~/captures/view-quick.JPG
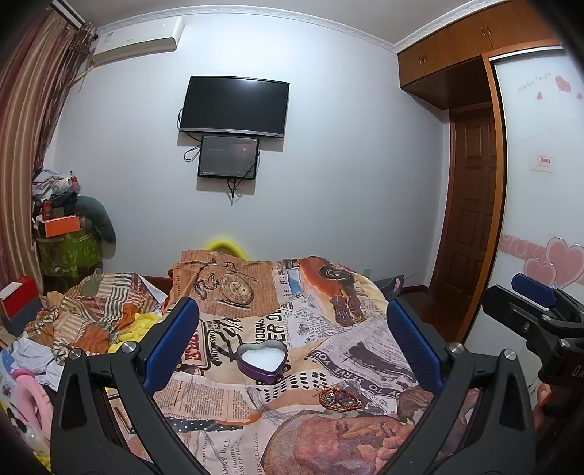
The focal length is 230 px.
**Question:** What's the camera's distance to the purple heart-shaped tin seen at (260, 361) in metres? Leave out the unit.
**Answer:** 0.38

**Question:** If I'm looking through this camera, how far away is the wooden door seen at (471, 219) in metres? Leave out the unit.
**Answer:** 1.57

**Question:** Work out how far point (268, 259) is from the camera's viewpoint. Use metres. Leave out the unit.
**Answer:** 1.69

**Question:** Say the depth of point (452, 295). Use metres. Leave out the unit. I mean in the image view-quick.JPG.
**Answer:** 1.73

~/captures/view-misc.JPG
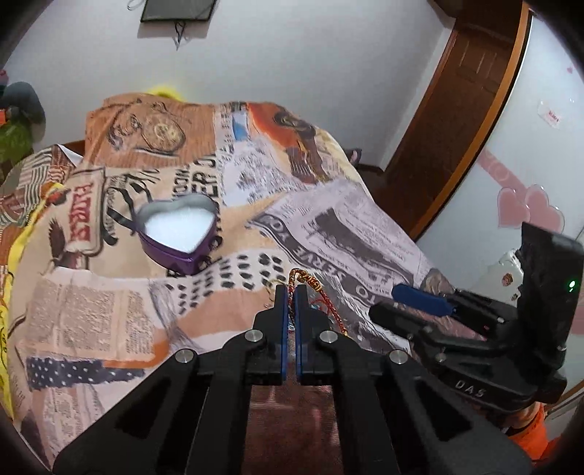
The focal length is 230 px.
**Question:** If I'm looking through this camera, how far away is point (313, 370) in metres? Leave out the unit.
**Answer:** 0.07

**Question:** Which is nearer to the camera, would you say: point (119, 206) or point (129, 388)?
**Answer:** point (129, 388)

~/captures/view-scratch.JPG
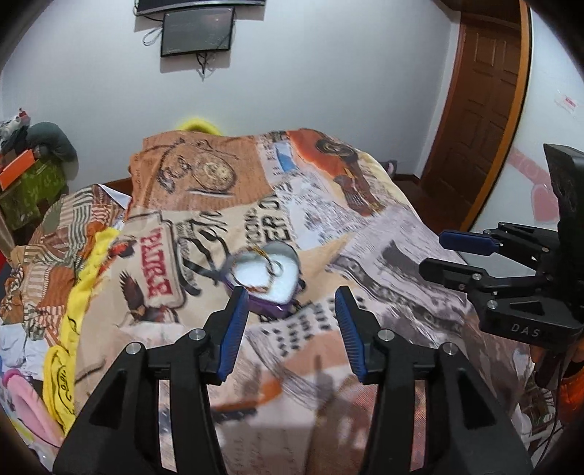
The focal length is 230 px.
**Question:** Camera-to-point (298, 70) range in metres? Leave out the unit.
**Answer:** 1.14

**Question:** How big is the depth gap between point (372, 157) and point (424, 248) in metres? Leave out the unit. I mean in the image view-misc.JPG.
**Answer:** 0.87

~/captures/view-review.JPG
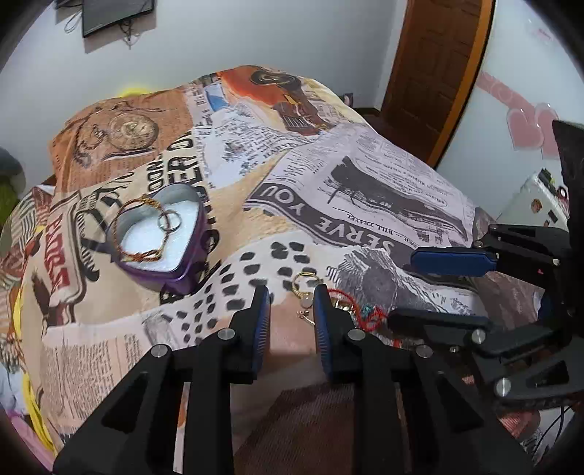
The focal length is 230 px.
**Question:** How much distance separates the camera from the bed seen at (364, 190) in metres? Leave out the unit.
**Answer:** 0.23

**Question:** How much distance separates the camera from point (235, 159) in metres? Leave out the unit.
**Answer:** 0.26

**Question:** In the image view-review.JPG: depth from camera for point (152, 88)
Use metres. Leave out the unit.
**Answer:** 0.87

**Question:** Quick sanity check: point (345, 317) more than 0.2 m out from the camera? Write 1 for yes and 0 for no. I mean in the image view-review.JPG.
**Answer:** 0

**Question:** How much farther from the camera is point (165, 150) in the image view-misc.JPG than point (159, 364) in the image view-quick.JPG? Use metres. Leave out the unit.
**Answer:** 0.39

